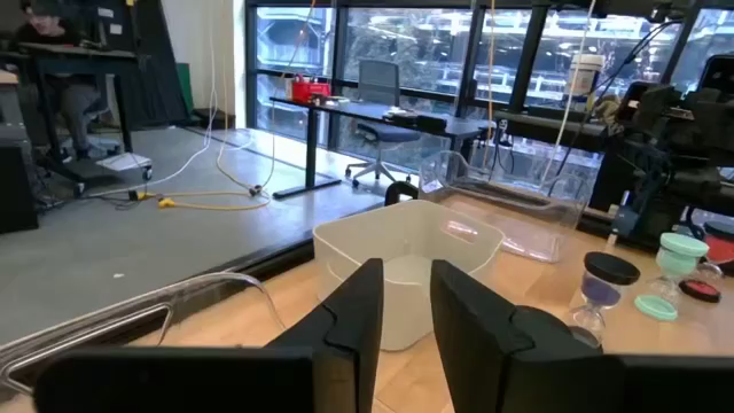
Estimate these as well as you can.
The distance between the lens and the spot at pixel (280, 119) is 474.2 cm.
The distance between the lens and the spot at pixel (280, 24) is 453.4 cm.
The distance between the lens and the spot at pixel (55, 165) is 277.0 cm.
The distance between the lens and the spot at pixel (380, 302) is 8.5 cm.
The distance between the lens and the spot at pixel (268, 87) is 485.3 cm.
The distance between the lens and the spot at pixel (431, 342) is 36.7 cm.
